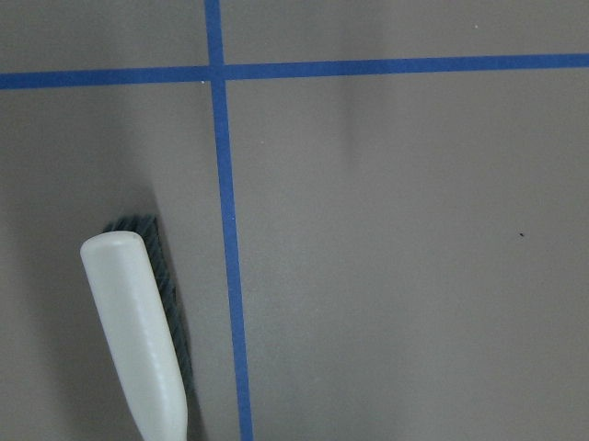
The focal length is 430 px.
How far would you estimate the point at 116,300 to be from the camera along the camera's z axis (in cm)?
26.1

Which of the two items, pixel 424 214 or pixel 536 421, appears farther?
pixel 536 421

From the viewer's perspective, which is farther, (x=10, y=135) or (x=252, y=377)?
(x=252, y=377)

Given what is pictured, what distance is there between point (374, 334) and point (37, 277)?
261 mm

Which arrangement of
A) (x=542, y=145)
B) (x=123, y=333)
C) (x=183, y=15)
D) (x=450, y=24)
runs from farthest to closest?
(x=542, y=145) → (x=450, y=24) → (x=183, y=15) → (x=123, y=333)

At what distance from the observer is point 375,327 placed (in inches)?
13.73

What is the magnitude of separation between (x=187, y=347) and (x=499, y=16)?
34.3 centimetres

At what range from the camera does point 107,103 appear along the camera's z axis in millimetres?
291

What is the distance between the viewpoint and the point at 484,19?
1.019ft

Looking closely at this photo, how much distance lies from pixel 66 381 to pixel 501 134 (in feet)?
1.266

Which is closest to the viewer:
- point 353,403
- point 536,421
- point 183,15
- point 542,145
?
point 183,15

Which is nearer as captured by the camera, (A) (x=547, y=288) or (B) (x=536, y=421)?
(A) (x=547, y=288)

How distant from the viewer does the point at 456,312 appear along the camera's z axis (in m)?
0.355

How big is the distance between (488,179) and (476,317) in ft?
0.382

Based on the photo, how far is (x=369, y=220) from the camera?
1.083 feet

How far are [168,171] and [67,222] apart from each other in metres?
0.081

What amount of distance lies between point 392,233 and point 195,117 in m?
0.172

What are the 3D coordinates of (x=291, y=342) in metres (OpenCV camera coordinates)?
(-0.004, 0.099, 0.342)

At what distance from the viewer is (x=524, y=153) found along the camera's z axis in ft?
1.098

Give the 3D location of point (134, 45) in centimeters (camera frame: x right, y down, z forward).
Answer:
(-10.8, -11.7, 28.6)

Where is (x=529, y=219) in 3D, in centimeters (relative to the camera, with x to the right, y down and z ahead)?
(19.1, 0.0, 34.6)

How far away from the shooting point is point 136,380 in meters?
0.271

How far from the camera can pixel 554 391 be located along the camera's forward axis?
1.254 ft
